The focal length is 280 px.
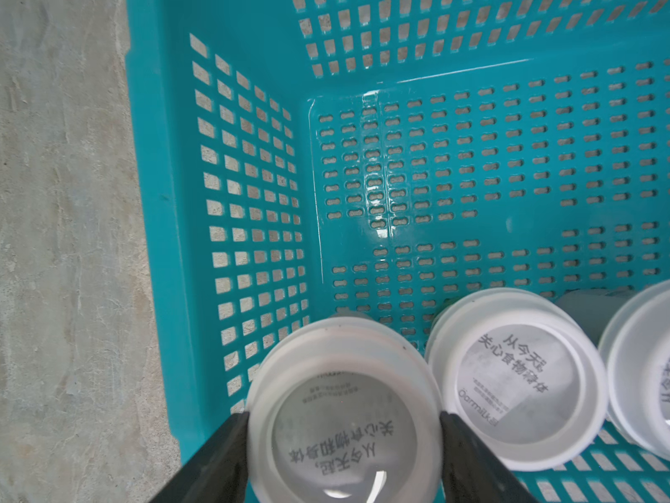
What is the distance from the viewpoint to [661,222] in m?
0.162

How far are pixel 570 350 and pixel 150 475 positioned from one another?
306 millimetres

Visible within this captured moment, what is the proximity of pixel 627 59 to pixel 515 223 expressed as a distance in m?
0.108

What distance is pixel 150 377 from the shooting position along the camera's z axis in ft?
0.752

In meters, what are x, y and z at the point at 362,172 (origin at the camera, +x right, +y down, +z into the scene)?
(0.019, -0.050, 0.193)

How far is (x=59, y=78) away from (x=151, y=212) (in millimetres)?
224

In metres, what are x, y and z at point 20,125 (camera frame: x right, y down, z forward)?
(-0.253, -0.095, 0.243)

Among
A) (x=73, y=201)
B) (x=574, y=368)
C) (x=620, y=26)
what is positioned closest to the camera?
(x=574, y=368)

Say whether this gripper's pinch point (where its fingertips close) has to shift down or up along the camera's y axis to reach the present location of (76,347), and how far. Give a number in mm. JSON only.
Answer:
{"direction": "down", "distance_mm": 21}

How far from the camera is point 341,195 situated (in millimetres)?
196

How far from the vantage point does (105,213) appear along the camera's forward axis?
232mm

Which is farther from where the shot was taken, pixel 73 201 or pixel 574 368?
pixel 73 201

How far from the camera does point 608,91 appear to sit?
0.167 meters

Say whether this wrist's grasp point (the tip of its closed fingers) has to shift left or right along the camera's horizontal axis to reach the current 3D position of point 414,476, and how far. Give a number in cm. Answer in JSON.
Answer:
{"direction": "right", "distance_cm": 1.9}

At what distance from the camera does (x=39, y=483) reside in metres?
0.250

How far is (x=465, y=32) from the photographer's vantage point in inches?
6.17

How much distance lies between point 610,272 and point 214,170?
23.2 centimetres

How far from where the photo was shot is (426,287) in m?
0.189

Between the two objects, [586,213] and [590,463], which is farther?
[586,213]

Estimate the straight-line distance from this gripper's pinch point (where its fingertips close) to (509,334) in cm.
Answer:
7.7

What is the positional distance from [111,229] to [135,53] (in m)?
0.169

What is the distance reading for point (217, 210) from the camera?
0.132 meters

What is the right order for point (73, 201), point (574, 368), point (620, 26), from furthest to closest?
1. point (73, 201)
2. point (620, 26)
3. point (574, 368)

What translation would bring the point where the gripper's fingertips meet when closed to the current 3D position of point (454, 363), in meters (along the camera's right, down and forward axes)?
(0.046, -0.010, 0.021)

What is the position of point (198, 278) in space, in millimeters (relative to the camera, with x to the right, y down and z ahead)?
(-53, 10, 112)

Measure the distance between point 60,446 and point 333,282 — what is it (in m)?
0.274

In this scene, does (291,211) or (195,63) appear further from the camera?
(291,211)
